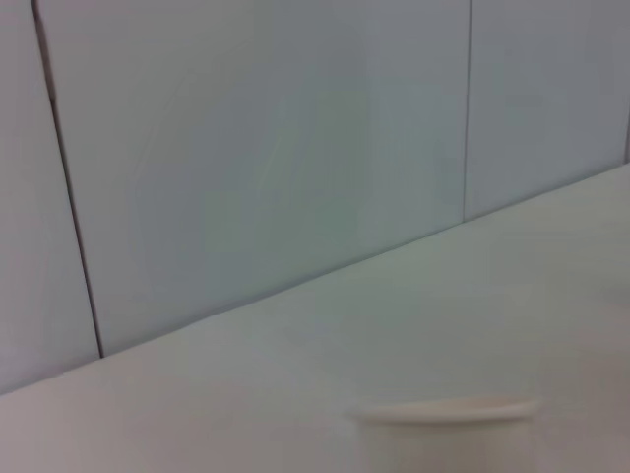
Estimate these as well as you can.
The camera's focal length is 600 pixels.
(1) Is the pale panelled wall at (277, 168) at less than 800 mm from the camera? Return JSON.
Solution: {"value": true}
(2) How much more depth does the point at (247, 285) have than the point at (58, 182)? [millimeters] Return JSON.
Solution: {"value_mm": 111}
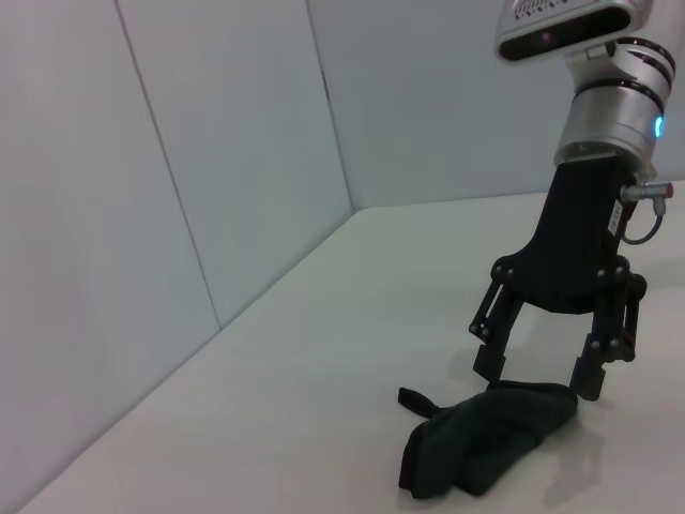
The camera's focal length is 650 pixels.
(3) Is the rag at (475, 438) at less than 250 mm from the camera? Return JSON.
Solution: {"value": false}
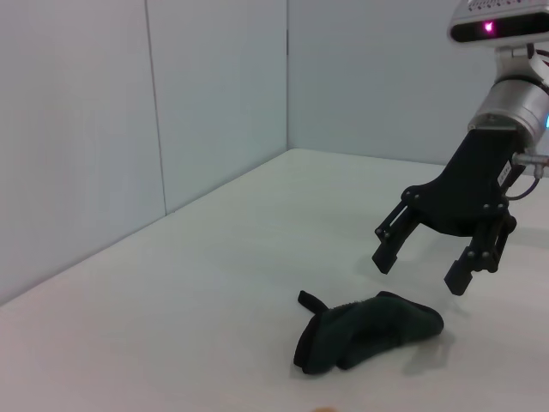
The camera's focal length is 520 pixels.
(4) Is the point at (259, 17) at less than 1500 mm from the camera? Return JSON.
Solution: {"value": true}
